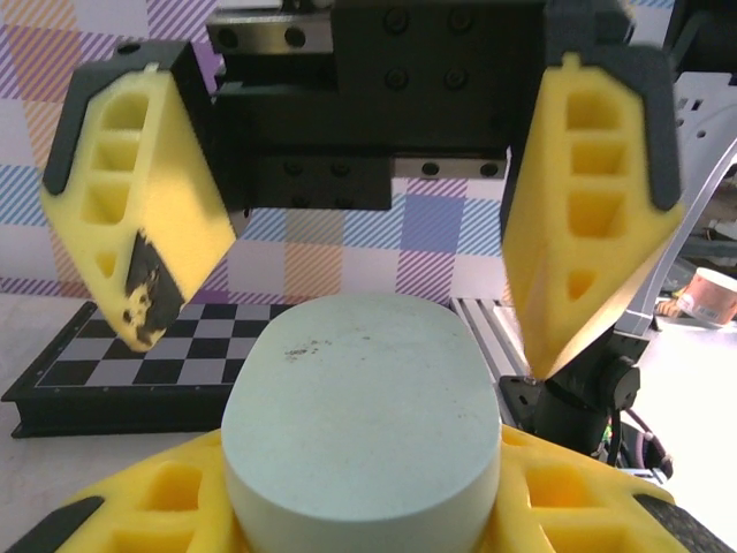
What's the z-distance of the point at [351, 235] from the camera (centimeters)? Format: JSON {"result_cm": 68.4}
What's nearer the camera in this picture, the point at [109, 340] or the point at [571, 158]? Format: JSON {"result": "point at [571, 158]"}
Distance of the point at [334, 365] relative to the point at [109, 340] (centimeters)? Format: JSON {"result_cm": 47.9}
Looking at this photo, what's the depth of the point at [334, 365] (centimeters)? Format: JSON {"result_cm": 6.9}
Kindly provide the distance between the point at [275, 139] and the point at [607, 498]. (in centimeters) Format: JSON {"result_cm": 12.8}
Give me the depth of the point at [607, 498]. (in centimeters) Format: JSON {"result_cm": 6.0}
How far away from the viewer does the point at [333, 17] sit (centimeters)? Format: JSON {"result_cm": 11.3}
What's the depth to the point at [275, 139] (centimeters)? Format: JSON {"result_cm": 14.5}
